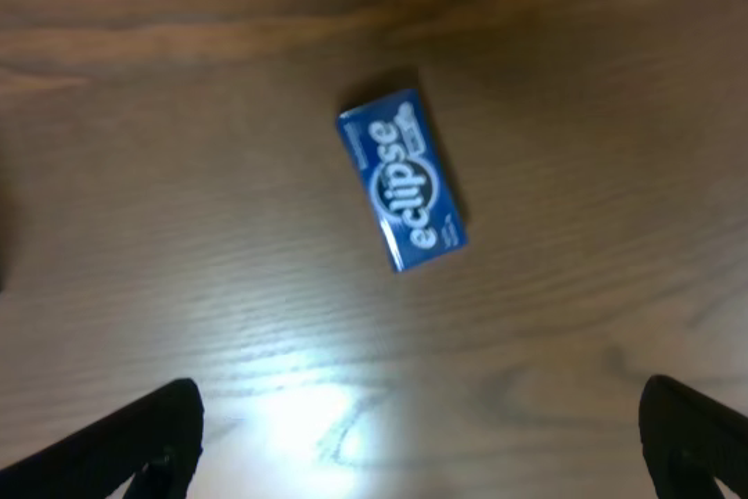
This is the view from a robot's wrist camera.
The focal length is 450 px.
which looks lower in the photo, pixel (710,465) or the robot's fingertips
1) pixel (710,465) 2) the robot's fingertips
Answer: 1
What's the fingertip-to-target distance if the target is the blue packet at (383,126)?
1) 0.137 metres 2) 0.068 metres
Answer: 1
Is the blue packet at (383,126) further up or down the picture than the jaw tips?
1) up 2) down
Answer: 1
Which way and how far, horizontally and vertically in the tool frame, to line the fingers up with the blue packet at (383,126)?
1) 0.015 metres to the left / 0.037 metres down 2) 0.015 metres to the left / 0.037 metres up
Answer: 2
